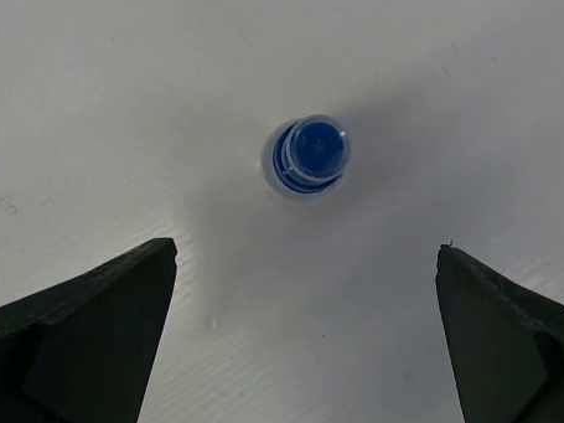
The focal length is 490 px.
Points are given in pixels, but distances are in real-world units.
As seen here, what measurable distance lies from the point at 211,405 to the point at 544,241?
19.7cm

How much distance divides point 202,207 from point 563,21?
22.3 cm

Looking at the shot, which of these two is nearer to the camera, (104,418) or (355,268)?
(104,418)

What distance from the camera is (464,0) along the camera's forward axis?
10.00 inches

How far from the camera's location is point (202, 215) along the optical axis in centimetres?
25.0

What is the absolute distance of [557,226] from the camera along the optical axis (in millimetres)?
256

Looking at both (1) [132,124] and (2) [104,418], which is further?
(1) [132,124]

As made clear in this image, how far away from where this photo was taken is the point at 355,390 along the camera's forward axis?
0.252 meters

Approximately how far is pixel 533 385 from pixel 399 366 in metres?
0.184

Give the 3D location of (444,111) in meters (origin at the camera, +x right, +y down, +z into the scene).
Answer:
(0.087, -0.054, 0.254)

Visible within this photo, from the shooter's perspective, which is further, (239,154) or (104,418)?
(239,154)

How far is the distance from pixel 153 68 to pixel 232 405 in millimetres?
174

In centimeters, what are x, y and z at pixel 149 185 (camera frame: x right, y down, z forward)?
(-6.6, -1.3, 24.9)

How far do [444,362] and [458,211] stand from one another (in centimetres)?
8.1

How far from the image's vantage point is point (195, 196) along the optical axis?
0.250m

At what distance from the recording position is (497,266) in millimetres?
254

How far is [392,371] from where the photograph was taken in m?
0.253

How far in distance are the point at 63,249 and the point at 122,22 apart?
4.59 inches

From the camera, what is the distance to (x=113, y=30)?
24.9cm

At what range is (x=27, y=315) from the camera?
9.2cm

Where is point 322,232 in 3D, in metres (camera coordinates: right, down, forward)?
(0.021, 0.011, 0.252)
